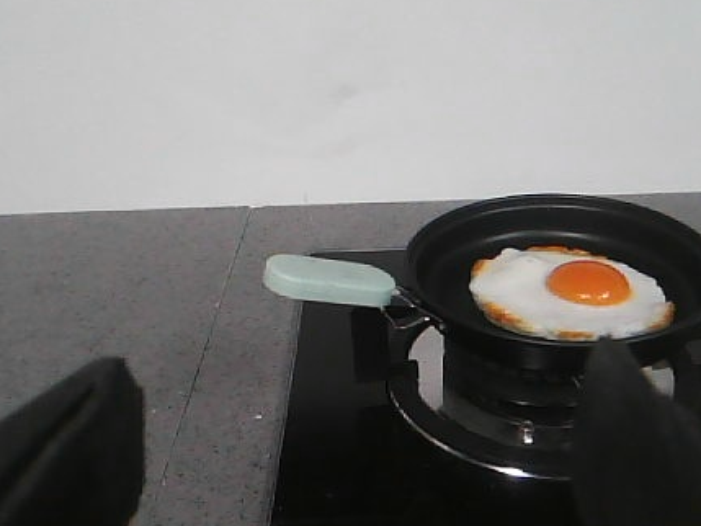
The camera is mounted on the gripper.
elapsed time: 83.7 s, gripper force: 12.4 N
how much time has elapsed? 83.7 seconds have elapsed.
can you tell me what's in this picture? a fried egg sits in a black pan with a pale green handle on a black stove, set in a speckled grey countertop against a white wall.
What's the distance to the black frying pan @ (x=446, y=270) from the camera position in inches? Approximately 18.3 inches.
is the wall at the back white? yes, it's white.
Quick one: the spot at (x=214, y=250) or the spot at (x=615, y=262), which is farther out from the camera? The spot at (x=214, y=250), by depth.
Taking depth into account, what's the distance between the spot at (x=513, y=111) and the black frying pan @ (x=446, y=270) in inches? About 10.6 inches apart.
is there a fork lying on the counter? no, there isn't one.
